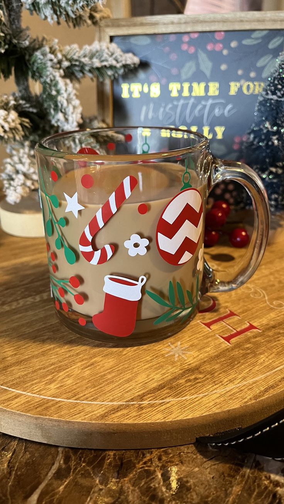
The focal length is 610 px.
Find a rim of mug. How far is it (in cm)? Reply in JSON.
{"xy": [119, 158], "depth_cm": 27.7}
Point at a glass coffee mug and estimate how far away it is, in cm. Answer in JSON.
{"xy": [134, 230], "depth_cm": 28.2}
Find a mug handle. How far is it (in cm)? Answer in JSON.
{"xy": [258, 229], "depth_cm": 32.6}
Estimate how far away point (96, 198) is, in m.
0.28
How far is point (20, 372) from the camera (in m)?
0.29
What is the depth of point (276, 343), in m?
0.31
